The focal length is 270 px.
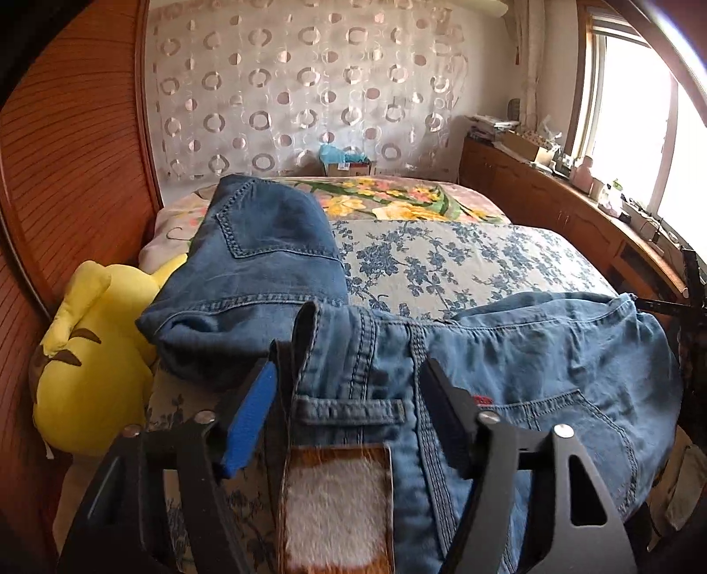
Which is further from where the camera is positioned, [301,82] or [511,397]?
[301,82]

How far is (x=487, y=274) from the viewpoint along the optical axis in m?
0.298

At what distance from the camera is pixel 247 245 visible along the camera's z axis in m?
0.238

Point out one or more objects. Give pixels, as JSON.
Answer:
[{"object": "wooden wardrobe", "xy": [66, 154]}, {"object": "yellow plush toy", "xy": [97, 353]}]

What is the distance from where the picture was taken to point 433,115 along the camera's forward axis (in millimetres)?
1521

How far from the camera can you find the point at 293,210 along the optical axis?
27.8cm

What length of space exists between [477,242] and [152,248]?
74.6 centimetres

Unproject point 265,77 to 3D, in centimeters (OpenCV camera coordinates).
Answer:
(-48.5, -133.0, 120.4)

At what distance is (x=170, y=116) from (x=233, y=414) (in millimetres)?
1963

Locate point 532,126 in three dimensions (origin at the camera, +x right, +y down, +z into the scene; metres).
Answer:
(1.313, -1.192, 1.293)

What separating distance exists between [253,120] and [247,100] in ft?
0.483

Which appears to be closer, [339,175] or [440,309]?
[440,309]

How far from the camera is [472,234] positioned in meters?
0.369

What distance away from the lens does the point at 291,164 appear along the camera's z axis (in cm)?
165.0

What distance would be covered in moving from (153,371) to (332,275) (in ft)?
1.167

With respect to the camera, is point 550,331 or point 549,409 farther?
point 550,331

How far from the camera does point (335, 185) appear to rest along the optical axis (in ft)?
3.616

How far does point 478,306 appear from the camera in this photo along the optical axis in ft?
0.838
